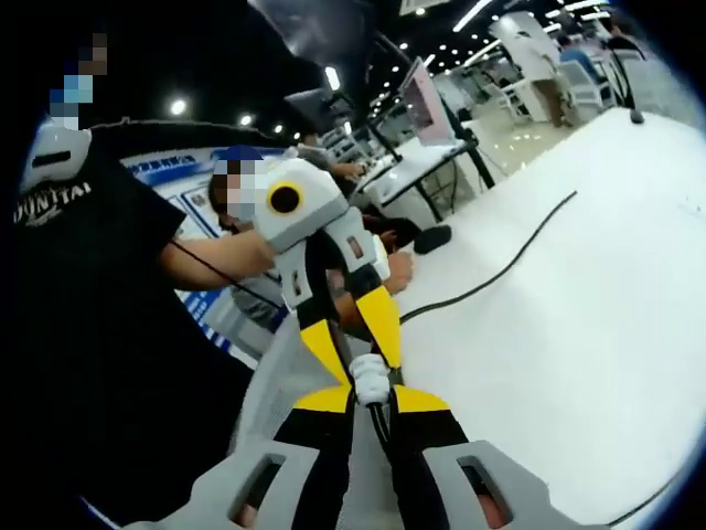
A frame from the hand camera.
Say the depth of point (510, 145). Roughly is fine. It's about 2505 mm away.
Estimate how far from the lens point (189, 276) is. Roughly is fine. Maybe 285 mm.
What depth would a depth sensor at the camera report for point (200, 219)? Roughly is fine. Depth: 1445 mm.
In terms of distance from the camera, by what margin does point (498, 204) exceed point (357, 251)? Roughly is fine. Just about 288 mm.
